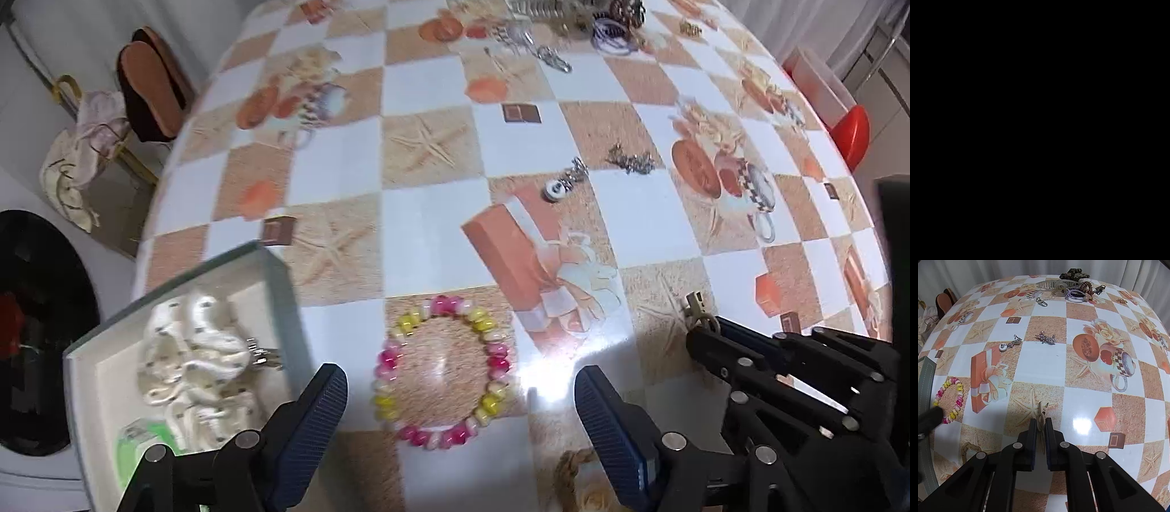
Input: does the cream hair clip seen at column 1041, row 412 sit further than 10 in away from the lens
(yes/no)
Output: No
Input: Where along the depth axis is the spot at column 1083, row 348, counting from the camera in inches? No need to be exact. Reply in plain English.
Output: Along the camera's viewing axis, the spot at column 1083, row 348 is 6 in out.
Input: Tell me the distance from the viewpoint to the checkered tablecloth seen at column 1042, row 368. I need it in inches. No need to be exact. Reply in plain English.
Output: Looking through the camera, the checkered tablecloth seen at column 1042, row 368 is about 6 in away.
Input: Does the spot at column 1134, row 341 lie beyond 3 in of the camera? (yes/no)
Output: Yes
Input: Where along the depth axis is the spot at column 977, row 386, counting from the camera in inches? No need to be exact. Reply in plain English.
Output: Seen from the camera, the spot at column 977, row 386 lies at a depth of 6 in.
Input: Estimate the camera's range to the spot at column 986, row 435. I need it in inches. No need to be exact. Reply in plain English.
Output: Along the camera's viewing axis, the spot at column 986, row 435 is 5 in out.
